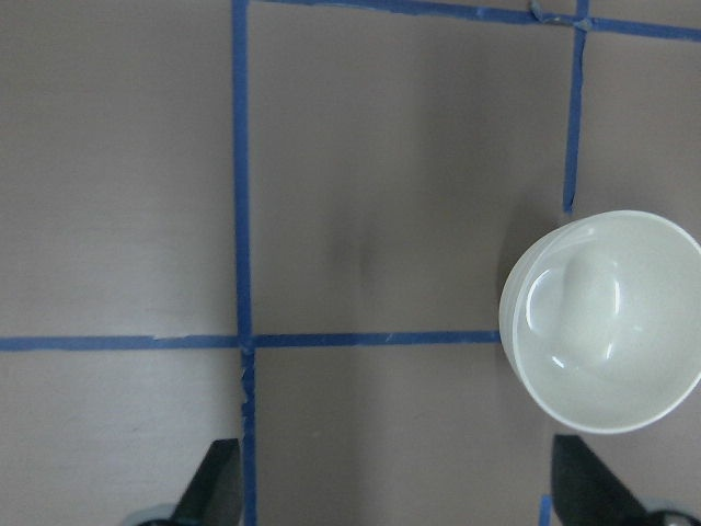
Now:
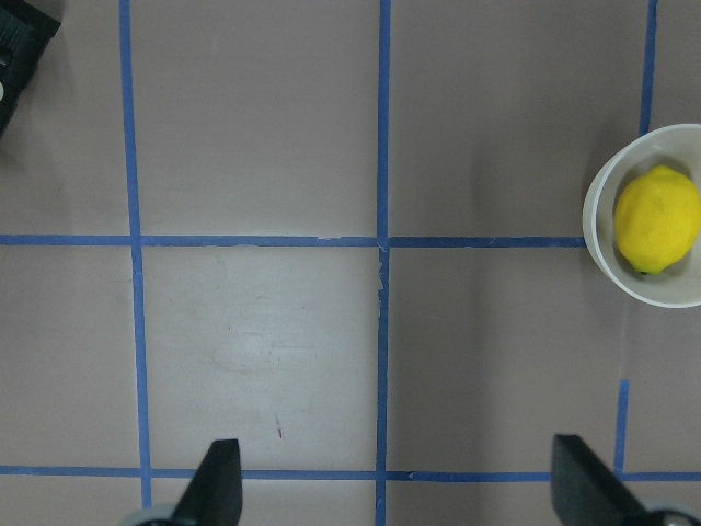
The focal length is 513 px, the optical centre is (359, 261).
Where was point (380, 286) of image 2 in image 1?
[244, 398]
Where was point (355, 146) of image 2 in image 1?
[205, 216]
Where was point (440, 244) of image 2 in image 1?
[322, 343]
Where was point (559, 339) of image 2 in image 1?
[468, 452]
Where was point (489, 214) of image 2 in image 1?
[383, 304]
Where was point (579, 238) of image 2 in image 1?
[494, 332]
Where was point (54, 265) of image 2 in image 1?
out of view
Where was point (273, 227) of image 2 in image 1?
[89, 324]
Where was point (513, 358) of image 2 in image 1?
[413, 479]
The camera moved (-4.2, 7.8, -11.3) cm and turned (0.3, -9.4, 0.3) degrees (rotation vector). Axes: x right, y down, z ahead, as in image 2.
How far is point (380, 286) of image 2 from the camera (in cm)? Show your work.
In image 1: (244, 398)
Lens distortion: small
Without the rotation = (244, 398) rotated by (-0.3, 9.4, -0.3) degrees = (331, 398)
Shift in y = 398 − 286 = 112 px
Pixels from centre = 398 − 261 = 137 px
Depth = (focal length × move down − pixels from centre × move ahead) / shift = (513 × 7.8 − 137 × (-11.3)) / 112 = (4001.4 − (-1548.1)) / 112 = 5549.5 / 112 = 49.5 cm
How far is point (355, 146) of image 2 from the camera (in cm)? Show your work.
In image 1: (205, 216)
Lens distortion: small
Without the rotation = (205, 216) rotated by (-0.3, 9.4, -0.3) degrees = (293, 221)
Shift in y = 221 − 146 = 75 px
Pixels from centre = 221 − 261 = -40 px
Depth = (focal length × move down − pixels from centre × move ahead) / shift = (513 × 7.8 − (-40) × (-11.3)) / 75 = (4001.4 − 452) / 75 = 3549.4 / 75 = 47.3 cm
